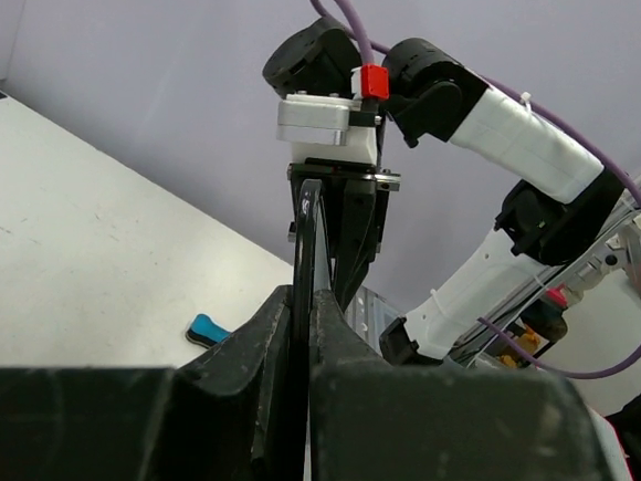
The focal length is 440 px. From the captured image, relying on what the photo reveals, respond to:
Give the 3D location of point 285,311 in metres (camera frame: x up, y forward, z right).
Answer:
(-0.020, 0.120, -0.010)

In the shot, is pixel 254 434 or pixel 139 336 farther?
pixel 139 336

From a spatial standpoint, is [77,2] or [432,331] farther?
[77,2]

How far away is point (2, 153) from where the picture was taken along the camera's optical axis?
621mm

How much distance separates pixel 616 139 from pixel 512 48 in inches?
9.46

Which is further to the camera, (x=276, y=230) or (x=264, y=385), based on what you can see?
(x=276, y=230)

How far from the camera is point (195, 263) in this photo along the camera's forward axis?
27.11 inches

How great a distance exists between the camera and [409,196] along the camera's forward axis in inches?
31.78

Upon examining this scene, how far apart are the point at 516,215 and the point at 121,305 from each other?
49.9cm

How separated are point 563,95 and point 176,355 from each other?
0.70m

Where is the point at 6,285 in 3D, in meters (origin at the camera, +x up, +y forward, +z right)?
(-0.050, 0.474, -0.349)

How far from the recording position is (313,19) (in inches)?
26.69

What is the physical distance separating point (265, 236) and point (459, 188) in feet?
1.24

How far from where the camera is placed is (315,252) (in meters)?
0.13

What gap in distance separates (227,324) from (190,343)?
7.3 cm

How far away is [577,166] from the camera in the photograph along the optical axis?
1.424 feet

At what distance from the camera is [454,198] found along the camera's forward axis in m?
0.80

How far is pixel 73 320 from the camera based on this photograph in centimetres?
49.1

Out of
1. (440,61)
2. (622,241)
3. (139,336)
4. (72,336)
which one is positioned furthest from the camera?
(622,241)

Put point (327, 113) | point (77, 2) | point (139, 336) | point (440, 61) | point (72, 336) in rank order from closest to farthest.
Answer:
point (327, 113) < point (440, 61) < point (72, 336) < point (139, 336) < point (77, 2)

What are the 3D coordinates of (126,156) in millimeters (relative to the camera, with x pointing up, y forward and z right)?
(158, 812, -364)

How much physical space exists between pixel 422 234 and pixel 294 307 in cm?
75.0

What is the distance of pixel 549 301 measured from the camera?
1656mm
